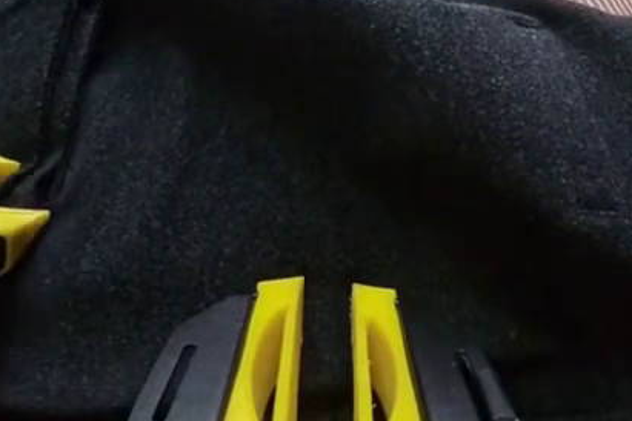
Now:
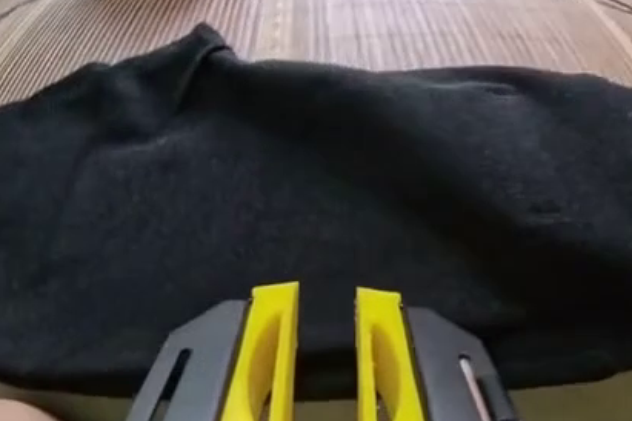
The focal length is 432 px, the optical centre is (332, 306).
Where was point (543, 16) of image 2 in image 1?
out of view
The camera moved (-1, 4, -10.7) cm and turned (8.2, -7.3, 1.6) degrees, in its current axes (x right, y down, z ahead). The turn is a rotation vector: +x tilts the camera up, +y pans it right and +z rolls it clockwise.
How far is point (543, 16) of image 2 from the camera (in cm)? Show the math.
Match in image 1: out of view, so can't triangulate
Estimated depth: about 47.9 cm
